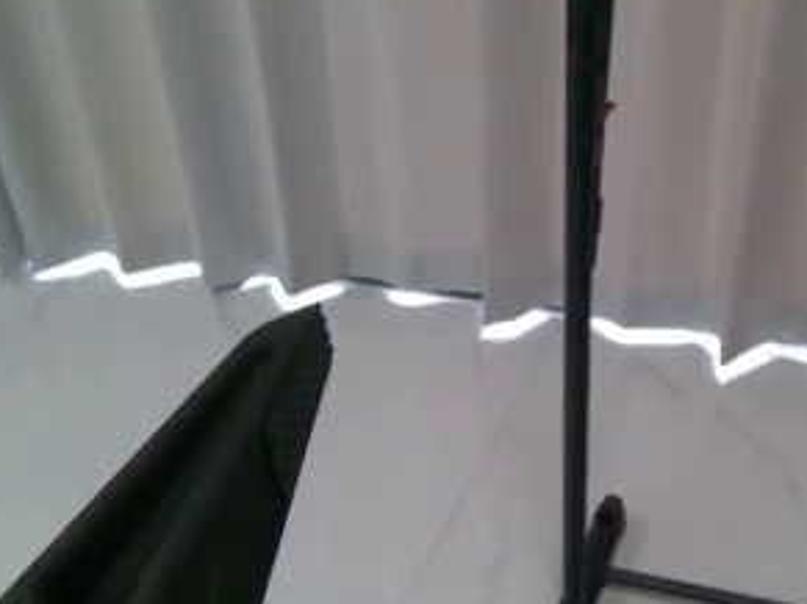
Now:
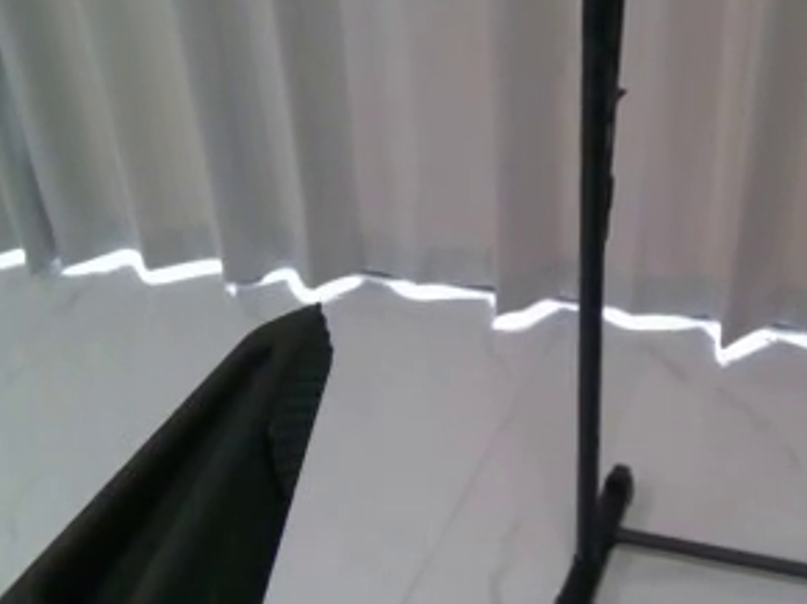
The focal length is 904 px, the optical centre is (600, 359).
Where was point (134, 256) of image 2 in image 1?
[110, 259]
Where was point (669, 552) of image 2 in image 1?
[663, 594]
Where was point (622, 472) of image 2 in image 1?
[613, 503]
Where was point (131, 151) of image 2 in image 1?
[101, 151]
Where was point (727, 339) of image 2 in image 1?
[727, 355]
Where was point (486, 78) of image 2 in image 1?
[474, 78]
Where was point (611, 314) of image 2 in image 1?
[602, 327]
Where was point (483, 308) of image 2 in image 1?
[471, 317]
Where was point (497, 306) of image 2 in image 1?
[486, 314]
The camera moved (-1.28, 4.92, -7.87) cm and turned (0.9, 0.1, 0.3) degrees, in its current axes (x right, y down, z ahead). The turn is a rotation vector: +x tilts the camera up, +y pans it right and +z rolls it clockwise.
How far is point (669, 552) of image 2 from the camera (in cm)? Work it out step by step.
Match in image 1: (663, 594)
Lens distortion: small
With the camera's turn undone = (663, 594) rotated by (-0.9, -0.1, -0.3) degrees = (663, 609)
Shift in y = 609 − 552 = 57 px
Pixels from centre = 609 − 359 = 250 px
Depth = (focal length × move down − pixels from centre × move ahead) ÷ shift = (904 × 4.92 − 250 × (-7.87)) ÷ 57 = (4447.68 − (-1967.5)) ÷ 57 = 6415.18 ÷ 57 = 112.5 cm
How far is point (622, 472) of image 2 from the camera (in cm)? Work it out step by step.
Match in image 1: (613, 503)
Lens distortion: small
With the camera's turn undone = (613, 503) rotated by (-0.9, -0.1, -0.3) degrees = (612, 518)
Shift in y = 518 − 472 = 46 px
Pixels from centre = 518 − 359 = 159 px
Depth = (focal length × move down − pixels from centre × move ahead) ÷ shift = (904 × 4.92 − 159 × (-7.87)) ÷ 46 = (4447.68 − (-1251.33)) ÷ 46 = 5699.01 ÷ 46 = 123.9 cm
